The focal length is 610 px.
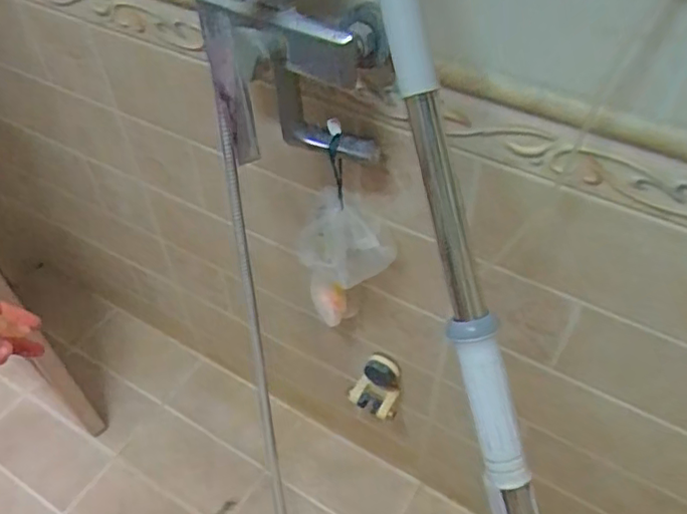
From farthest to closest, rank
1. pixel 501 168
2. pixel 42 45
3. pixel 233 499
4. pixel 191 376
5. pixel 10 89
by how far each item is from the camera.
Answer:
1. pixel 191 376
2. pixel 233 499
3. pixel 10 89
4. pixel 42 45
5. pixel 501 168

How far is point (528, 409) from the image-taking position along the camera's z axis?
0.93 meters

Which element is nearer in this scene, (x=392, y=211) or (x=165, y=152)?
(x=392, y=211)

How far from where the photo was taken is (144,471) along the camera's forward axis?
1.31 m

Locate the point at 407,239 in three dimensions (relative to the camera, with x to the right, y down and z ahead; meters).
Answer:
(0.085, -0.024, 0.816)

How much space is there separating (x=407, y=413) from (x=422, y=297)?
29.4 centimetres

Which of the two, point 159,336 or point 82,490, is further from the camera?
point 159,336

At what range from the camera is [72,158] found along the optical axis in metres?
1.15

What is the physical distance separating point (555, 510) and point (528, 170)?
736mm

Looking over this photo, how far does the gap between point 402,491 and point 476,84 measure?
3.029 ft

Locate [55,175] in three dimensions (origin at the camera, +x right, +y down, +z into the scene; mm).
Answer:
(-583, -166, 1235)

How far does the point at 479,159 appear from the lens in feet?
2.16

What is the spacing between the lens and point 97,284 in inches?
59.30

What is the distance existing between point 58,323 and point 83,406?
24.8 cm

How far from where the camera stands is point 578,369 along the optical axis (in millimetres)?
796

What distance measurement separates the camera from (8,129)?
1.19 meters

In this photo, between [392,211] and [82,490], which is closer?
[392,211]

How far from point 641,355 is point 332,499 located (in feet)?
2.65

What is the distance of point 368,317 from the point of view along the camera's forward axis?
1031 millimetres

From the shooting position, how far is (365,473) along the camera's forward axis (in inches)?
50.13

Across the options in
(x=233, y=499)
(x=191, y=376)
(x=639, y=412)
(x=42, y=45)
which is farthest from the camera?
(x=191, y=376)

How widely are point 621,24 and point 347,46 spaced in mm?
235

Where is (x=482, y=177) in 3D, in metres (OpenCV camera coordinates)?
(0.153, -0.088, 0.671)
